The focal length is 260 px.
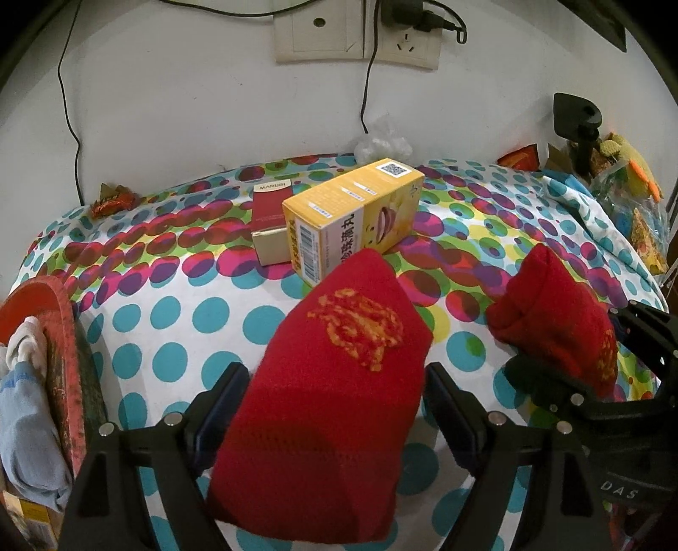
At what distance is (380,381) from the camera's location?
0.258 ft

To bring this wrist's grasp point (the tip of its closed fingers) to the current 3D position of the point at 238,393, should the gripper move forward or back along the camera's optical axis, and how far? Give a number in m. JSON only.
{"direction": "back", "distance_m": 0.035}

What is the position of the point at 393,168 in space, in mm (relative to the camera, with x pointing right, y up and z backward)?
(37, 77, -146)

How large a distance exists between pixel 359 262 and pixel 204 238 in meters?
0.14

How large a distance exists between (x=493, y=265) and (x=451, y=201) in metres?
0.08

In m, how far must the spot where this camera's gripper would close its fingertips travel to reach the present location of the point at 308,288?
0.04

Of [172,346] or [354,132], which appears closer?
[172,346]

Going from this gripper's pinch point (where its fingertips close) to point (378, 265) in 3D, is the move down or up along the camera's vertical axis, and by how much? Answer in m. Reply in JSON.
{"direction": "up", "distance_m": 0.046}

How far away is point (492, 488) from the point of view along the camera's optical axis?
0.04 meters

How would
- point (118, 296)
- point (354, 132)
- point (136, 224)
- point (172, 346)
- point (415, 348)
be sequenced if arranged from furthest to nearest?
point (354, 132)
point (136, 224)
point (118, 296)
point (172, 346)
point (415, 348)

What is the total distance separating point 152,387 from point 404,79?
340 millimetres

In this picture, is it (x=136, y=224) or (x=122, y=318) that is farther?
(x=136, y=224)

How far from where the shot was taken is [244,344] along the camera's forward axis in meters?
0.13

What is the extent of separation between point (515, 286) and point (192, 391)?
0.17m

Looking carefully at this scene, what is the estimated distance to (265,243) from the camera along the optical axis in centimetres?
14.6

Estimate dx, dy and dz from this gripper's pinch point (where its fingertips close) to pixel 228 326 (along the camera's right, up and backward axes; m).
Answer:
(-0.059, 0.015, -0.005)

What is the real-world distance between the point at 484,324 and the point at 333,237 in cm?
10.2

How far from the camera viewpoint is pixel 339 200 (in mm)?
121

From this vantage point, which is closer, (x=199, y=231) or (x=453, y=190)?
(x=199, y=231)

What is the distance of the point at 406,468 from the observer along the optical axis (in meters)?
0.09

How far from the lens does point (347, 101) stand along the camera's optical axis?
0.713 ft

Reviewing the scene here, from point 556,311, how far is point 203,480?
0.591 ft

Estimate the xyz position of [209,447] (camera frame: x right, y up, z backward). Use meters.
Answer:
(-0.040, -0.050, -0.066)

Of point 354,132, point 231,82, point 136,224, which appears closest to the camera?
point 231,82

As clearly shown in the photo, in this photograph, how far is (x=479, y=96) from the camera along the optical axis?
0.21 m

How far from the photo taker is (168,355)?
0.399 feet

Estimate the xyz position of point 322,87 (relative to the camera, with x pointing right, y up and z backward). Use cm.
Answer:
(-1.2, 20.5, -20.1)
